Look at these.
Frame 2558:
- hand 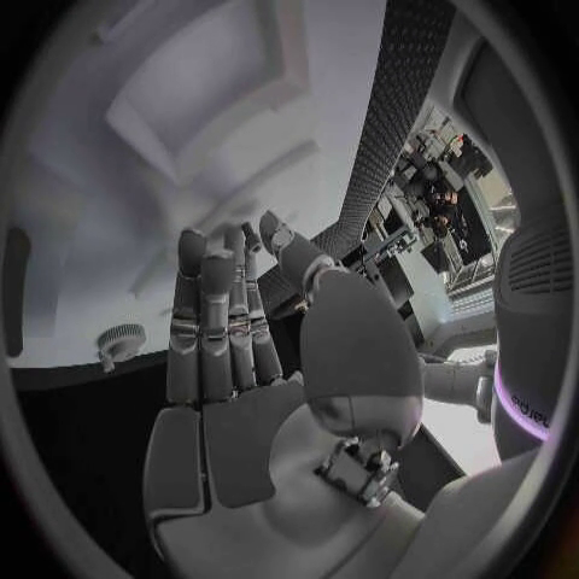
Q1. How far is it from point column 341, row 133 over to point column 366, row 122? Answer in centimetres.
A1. 3.2 cm

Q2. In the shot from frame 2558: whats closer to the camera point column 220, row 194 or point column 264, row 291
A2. point column 220, row 194

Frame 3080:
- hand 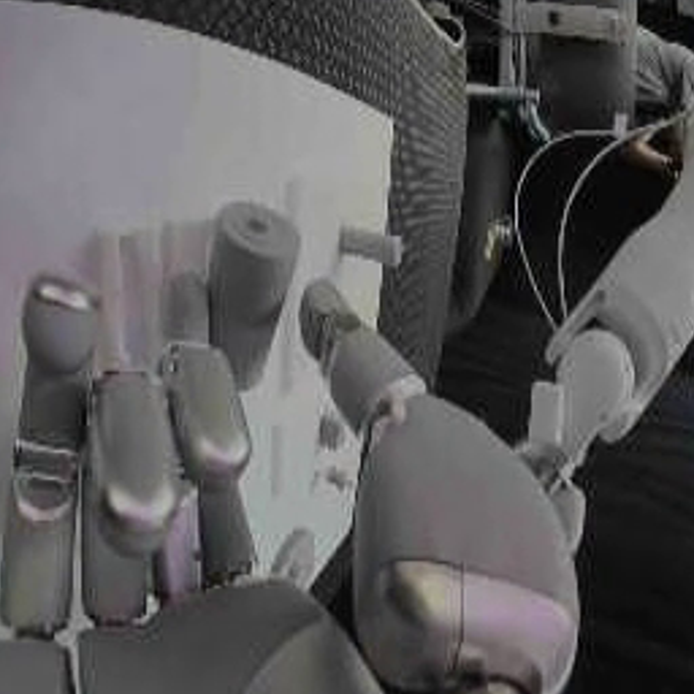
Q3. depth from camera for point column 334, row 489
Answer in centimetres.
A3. 36.0 cm

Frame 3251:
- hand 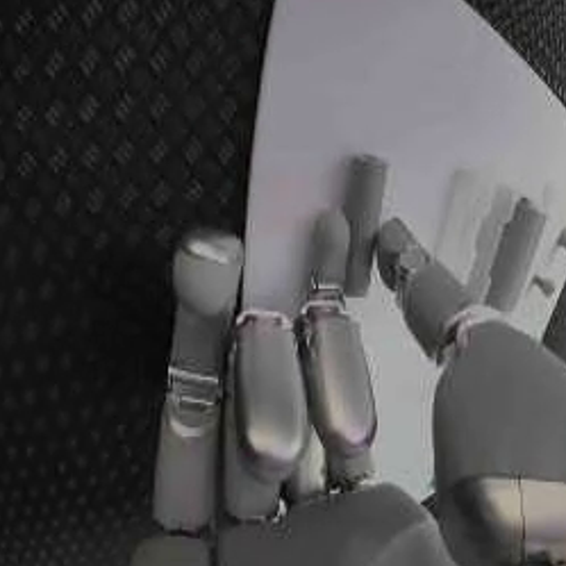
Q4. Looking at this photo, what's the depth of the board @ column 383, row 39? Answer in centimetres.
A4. 10.6 cm

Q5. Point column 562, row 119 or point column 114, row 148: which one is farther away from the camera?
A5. point column 562, row 119

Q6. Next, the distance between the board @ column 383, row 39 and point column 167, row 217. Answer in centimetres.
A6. 10.0 cm

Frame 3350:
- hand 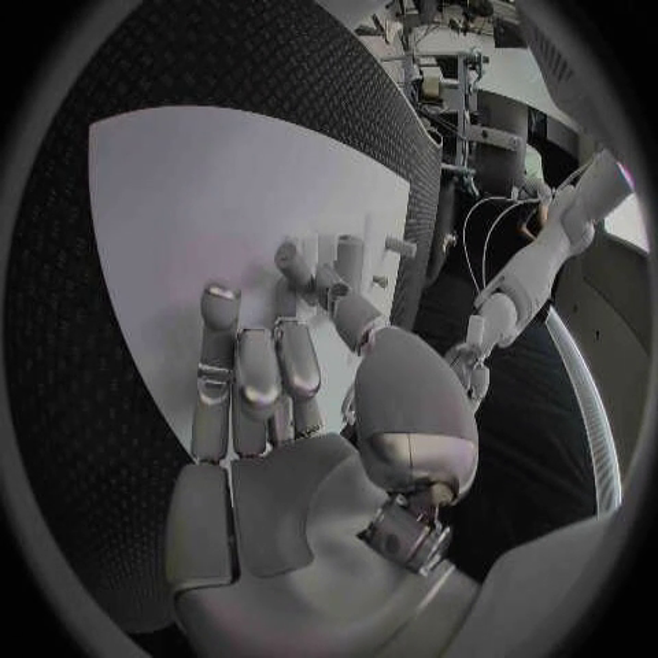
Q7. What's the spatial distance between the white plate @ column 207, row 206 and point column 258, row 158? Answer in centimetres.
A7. 4.0 cm

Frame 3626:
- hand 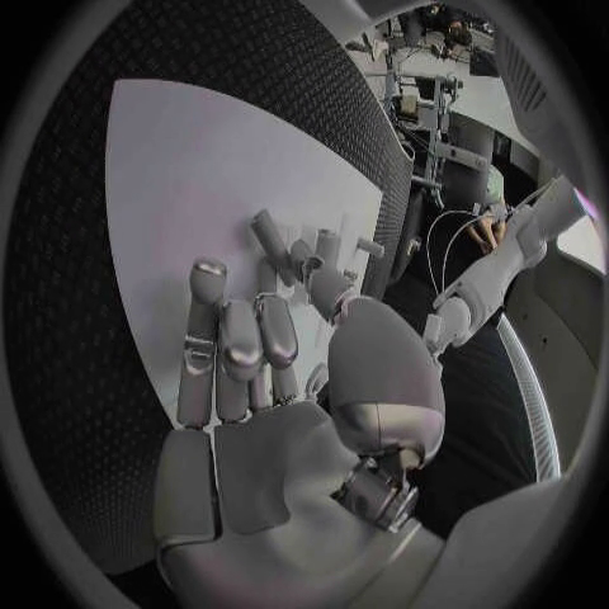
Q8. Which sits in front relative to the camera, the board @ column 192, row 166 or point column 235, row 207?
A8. the board @ column 192, row 166

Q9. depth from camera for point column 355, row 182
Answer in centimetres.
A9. 20.6 cm

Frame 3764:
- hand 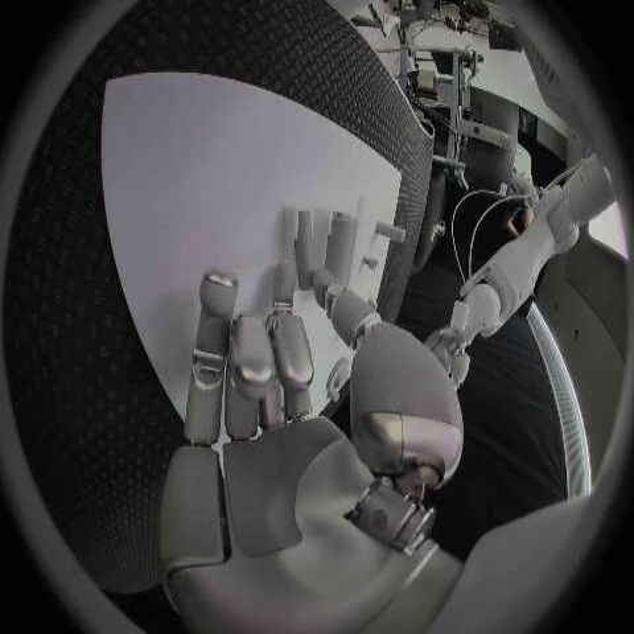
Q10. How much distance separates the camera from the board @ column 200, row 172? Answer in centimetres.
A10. 7.3 cm

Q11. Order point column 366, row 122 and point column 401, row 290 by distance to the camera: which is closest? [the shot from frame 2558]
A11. point column 366, row 122

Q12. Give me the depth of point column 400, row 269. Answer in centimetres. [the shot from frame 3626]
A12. 120.6 cm

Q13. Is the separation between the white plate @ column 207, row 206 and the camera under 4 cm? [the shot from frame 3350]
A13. no

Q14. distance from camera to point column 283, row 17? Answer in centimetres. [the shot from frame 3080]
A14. 17.0 cm

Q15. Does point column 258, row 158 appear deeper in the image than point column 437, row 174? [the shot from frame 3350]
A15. no

